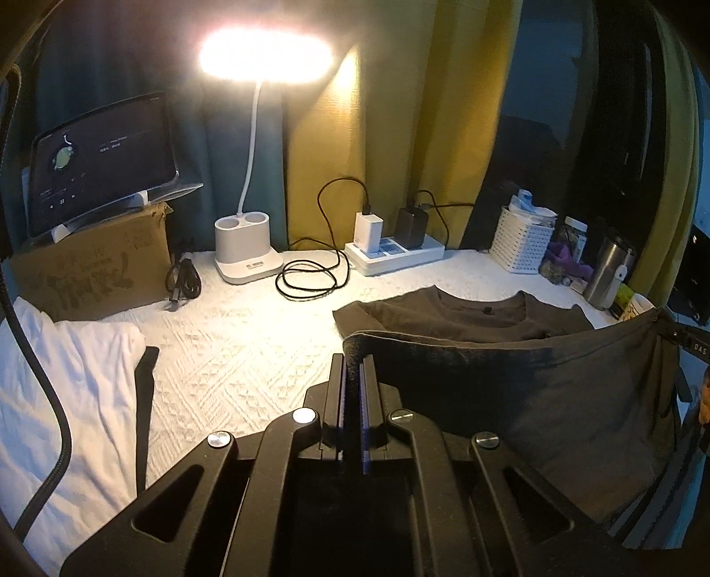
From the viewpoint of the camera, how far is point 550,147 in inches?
19.54

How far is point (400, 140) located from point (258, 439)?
458mm

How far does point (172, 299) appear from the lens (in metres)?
0.301

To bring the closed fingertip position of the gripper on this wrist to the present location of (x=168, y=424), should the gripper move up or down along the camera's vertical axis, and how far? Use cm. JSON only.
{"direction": "down", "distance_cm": 8.8}

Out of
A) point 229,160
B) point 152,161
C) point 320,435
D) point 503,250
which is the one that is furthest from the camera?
point 503,250

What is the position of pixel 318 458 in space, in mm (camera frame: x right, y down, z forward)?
(-9, 44, 63)

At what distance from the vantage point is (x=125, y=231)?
0.784 ft

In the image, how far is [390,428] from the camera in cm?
7.2

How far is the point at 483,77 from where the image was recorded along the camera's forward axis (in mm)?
295

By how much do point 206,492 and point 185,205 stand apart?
0.438 meters

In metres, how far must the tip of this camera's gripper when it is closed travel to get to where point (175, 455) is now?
0.193

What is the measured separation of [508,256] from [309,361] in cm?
45.5

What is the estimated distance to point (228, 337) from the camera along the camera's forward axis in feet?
0.964

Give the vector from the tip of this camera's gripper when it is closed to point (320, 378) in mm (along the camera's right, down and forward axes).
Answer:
(-34, 52, 139)

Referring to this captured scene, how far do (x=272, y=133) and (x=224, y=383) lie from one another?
1.097ft

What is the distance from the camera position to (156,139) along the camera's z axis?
259mm

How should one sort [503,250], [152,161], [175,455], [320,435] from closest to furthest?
[320,435] < [175,455] < [152,161] < [503,250]

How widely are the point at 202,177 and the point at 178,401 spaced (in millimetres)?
314

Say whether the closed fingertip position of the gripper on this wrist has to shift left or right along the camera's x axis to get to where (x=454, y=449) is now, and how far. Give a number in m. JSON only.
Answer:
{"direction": "right", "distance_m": 0.028}

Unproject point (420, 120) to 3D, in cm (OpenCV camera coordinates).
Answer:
(11.4, -29.8, 39.1)

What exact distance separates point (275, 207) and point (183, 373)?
297 millimetres

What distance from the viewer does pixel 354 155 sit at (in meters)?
0.370

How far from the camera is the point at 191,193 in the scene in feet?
1.149

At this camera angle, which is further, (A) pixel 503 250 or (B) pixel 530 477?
(A) pixel 503 250

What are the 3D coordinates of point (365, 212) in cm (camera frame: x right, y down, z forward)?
(1.9, -13.5, 43.7)

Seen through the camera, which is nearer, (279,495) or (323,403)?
(279,495)

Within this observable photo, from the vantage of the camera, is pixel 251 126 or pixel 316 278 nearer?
pixel 251 126
